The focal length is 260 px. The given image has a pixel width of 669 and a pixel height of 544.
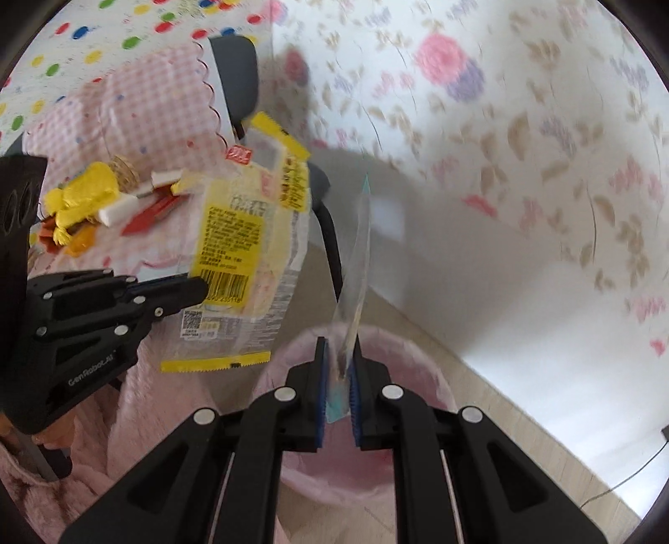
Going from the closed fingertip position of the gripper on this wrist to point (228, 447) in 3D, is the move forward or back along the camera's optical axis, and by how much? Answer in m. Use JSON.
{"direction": "back", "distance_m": 0.068}

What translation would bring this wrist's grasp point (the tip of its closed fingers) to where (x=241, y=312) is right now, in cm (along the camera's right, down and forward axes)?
(-7.0, -1.4, 5.5)

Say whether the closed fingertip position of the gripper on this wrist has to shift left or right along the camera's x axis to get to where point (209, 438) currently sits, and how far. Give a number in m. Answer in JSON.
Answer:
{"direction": "left", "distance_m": 0.034}

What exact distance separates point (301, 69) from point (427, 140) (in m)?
0.469

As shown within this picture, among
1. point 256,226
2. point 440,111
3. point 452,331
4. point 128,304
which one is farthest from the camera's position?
point 452,331

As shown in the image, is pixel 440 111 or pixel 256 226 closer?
pixel 256 226

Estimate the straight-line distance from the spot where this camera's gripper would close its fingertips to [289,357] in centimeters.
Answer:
25.2

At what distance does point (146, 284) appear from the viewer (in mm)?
124

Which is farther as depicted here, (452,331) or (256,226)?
(452,331)

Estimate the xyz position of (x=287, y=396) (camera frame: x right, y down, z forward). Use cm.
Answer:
(-1.5, 3.5, 7.4)

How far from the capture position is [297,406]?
0.073 metres

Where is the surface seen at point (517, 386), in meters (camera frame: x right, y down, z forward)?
(0.467, 0.262, 0.492)

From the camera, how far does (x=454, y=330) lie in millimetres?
614

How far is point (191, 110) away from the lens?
1.374 ft

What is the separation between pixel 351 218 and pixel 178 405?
0.655 meters

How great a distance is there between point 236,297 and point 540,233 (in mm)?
460

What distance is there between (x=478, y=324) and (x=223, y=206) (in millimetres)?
584

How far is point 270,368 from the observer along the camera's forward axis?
34.2 cm

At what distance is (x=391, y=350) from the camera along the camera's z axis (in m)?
0.384

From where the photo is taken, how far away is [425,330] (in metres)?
0.713

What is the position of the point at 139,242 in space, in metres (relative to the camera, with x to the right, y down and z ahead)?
(-0.248, -0.051, 0.257)

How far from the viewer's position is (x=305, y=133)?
0.711 metres

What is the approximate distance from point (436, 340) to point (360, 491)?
1.768 feet

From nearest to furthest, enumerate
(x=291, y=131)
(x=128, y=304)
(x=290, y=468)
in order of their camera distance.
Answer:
(x=128, y=304)
(x=290, y=468)
(x=291, y=131)

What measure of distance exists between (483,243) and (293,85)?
0.706 m

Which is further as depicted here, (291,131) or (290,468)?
(291,131)

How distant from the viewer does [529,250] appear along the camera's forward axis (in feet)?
1.183
